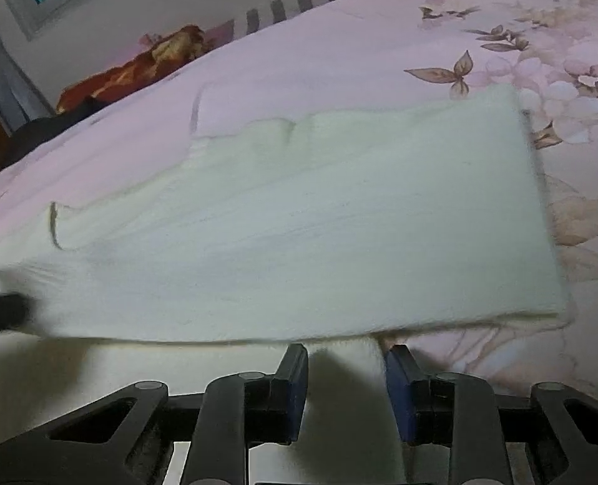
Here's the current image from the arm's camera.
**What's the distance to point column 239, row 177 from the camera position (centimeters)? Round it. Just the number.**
28

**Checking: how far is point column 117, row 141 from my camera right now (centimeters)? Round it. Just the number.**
41

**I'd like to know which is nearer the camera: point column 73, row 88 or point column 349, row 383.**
point column 349, row 383

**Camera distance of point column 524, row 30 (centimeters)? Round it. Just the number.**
28

